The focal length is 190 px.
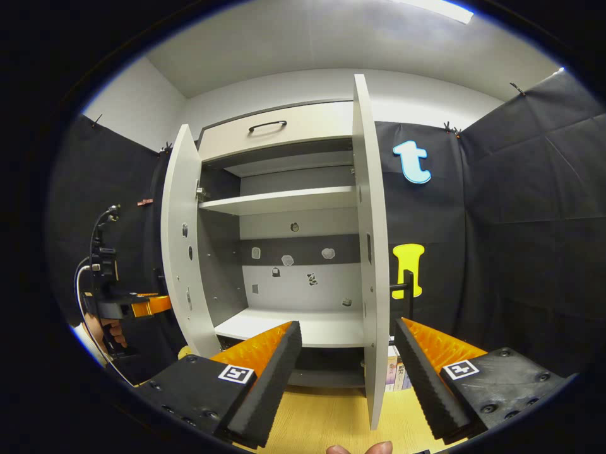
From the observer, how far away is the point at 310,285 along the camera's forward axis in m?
0.665

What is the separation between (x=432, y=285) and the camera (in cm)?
70.1

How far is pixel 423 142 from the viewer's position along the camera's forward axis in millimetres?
709

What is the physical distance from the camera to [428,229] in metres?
0.716

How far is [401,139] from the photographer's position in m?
0.736

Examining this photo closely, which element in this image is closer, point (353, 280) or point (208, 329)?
point (208, 329)

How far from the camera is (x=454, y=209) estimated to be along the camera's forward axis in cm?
67.7

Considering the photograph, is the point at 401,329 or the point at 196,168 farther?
the point at 196,168

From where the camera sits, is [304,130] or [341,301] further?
[341,301]

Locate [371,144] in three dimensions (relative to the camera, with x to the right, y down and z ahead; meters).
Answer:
(0.073, -0.112, 0.192)

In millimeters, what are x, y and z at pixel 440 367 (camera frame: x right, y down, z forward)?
(61, 78, 46)

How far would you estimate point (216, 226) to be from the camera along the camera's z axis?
57.6 centimetres

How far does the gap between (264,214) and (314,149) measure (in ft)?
1.126

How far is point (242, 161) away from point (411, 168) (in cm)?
70.9

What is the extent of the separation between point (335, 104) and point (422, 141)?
0.610 metres

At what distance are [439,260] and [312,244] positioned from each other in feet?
1.935

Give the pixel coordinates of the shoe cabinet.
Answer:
[283,202]

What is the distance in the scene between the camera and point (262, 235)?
705mm
